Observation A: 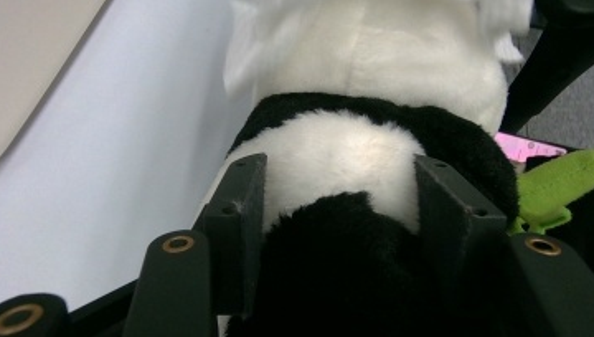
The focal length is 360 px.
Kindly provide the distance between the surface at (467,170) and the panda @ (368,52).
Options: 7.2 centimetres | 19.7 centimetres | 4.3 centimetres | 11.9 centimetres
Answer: 7.2 centimetres
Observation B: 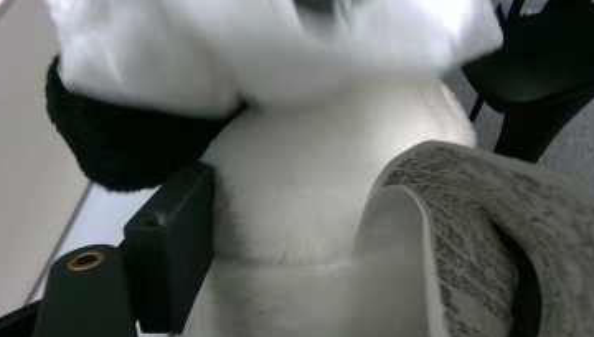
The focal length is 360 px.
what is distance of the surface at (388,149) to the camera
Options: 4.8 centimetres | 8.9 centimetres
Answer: 8.9 centimetres
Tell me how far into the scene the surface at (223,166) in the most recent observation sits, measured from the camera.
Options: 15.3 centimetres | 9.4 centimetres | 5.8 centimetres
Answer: 9.4 centimetres
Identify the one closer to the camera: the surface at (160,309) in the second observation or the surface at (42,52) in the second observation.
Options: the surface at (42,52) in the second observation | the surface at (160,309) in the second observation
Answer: the surface at (160,309) in the second observation
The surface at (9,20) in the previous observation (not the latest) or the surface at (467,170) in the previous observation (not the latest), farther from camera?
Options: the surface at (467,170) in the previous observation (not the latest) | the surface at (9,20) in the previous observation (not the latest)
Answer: the surface at (9,20) in the previous observation (not the latest)
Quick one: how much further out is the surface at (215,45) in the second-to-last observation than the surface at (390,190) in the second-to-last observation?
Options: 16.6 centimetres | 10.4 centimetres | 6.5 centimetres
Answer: 16.6 centimetres
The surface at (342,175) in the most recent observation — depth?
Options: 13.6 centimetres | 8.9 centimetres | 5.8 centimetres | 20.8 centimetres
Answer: 8.9 centimetres
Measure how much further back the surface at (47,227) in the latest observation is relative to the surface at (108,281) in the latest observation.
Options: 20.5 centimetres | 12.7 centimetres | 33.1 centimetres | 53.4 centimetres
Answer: 20.5 centimetres
